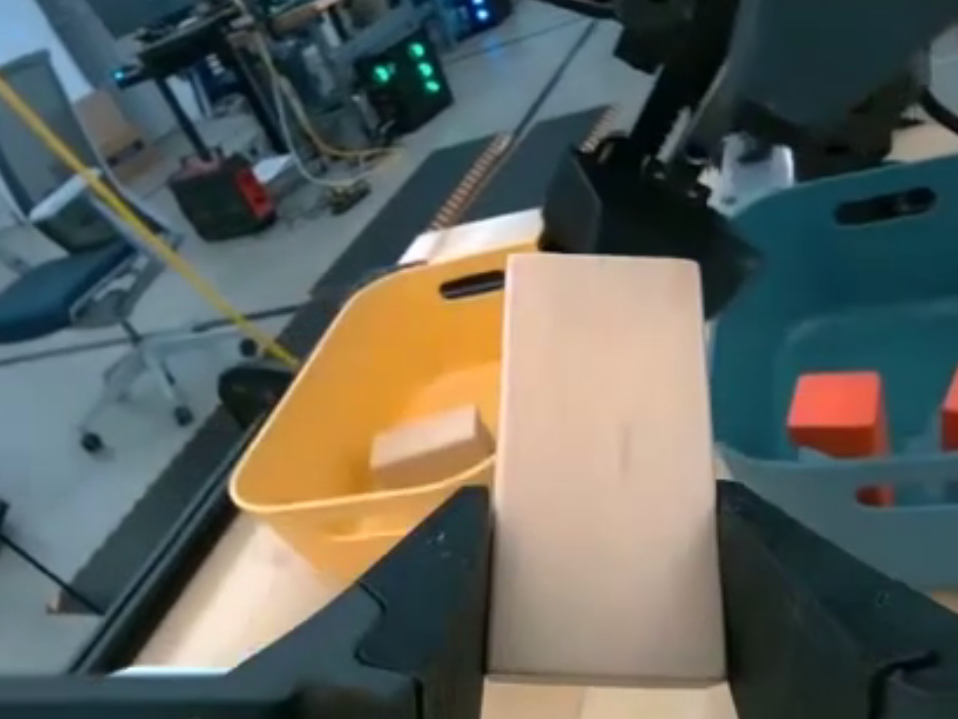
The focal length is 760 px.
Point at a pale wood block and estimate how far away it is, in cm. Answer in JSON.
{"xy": [604, 609], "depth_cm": 8.7}
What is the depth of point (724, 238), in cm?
18.8
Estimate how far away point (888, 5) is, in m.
0.097
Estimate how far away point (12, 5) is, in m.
4.188
